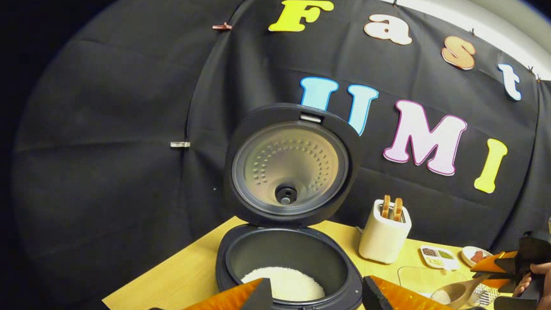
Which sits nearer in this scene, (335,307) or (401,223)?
(335,307)

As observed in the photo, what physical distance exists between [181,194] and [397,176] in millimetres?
993

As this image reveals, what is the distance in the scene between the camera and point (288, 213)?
0.383 meters

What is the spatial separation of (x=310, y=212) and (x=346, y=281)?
170 mm

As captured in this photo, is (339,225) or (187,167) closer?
(339,225)

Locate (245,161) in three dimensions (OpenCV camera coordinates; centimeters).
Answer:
(-4.9, 1.1, 33.9)

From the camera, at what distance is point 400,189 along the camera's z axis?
2.362 ft

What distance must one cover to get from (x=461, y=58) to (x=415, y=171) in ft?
2.306

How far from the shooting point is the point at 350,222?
79.5cm

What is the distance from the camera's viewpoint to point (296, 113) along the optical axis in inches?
11.55

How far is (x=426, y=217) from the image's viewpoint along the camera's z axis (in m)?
0.672

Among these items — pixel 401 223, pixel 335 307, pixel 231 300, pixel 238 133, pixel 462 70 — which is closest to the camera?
pixel 231 300

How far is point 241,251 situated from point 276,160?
0.623 feet

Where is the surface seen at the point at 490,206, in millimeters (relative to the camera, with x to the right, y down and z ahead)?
(978, 224, 529)

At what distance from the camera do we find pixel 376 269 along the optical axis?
458mm

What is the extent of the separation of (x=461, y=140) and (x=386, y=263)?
0.674 m

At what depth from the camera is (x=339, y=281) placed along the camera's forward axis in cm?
27.2

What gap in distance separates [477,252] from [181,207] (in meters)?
1.424

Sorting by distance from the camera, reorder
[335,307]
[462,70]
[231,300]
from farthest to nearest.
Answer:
[462,70]
[335,307]
[231,300]

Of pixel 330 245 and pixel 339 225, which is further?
pixel 339 225

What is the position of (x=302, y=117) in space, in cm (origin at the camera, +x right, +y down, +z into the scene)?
(3.8, -6.3, 29.7)

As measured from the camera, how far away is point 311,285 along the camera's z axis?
0.335m

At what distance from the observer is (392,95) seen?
726mm
